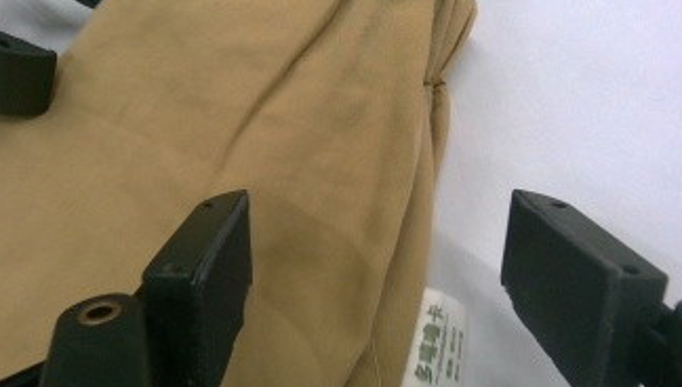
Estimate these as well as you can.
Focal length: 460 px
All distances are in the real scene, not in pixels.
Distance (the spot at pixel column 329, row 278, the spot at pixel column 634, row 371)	0.05 metres
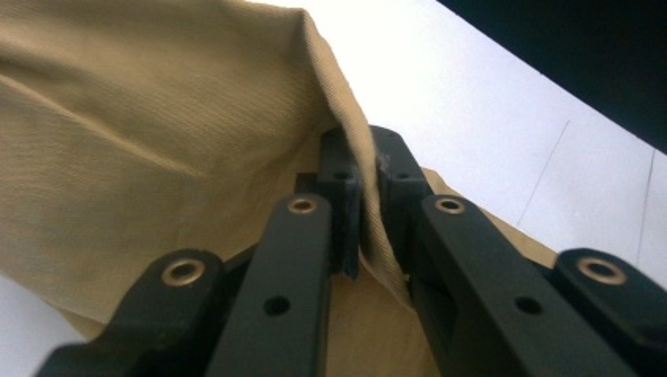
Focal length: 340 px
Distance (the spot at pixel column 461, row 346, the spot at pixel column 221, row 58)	0.12 metres
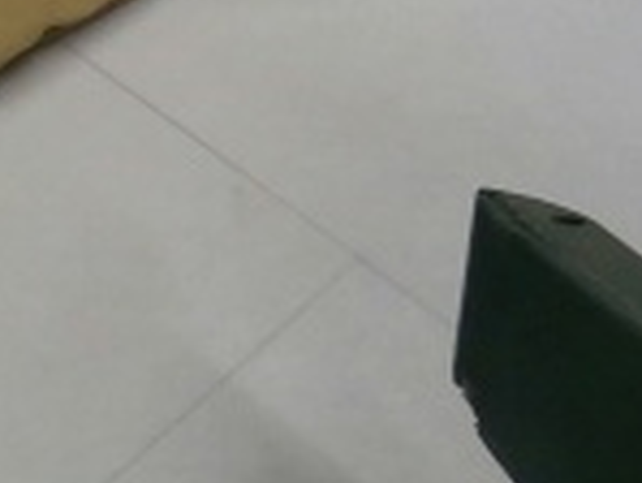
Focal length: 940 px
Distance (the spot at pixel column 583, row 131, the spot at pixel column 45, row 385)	0.11 metres
